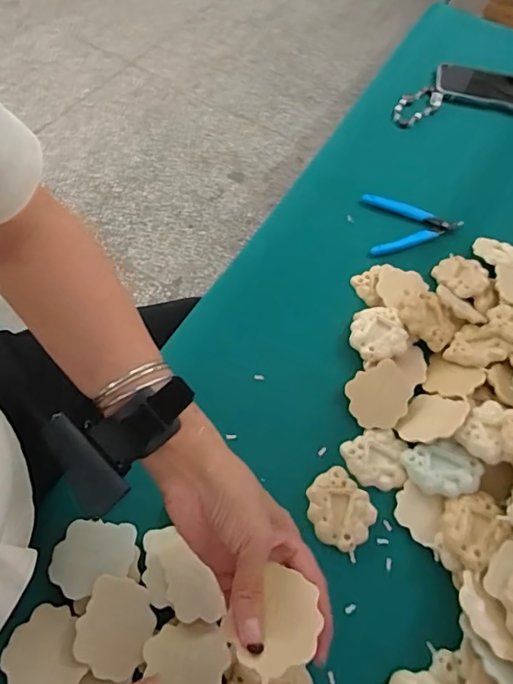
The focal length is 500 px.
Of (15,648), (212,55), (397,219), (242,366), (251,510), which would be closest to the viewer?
(251,510)

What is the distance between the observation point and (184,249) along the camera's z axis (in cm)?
147.5

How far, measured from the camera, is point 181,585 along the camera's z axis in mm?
397

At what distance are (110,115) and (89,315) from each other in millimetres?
1635

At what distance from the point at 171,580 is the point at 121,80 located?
1.91 m

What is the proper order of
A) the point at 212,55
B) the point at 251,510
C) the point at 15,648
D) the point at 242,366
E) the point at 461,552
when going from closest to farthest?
the point at 251,510
the point at 15,648
the point at 461,552
the point at 242,366
the point at 212,55

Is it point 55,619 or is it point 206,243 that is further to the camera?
point 206,243

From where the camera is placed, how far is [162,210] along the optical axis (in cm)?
153.5

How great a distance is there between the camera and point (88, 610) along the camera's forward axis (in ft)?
1.23

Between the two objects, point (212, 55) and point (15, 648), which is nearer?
point (15, 648)

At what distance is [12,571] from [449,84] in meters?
0.83

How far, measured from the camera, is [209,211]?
154.7 cm

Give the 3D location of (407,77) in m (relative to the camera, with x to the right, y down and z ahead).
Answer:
(0.231, -0.405, 0.760)

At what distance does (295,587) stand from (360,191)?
0.48 m

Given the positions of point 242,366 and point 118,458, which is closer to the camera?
point 118,458

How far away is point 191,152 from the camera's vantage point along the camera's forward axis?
5.439 feet

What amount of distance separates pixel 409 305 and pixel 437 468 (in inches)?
6.70

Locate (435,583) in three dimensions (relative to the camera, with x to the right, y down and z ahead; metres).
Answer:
(0.149, 0.200, 0.440)

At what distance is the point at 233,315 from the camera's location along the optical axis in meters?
0.55

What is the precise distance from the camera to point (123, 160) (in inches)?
63.33

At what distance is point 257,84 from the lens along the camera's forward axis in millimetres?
1838

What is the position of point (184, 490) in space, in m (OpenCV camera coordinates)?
(-0.046, 0.094, 0.322)

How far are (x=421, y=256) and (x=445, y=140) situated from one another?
22.8 centimetres
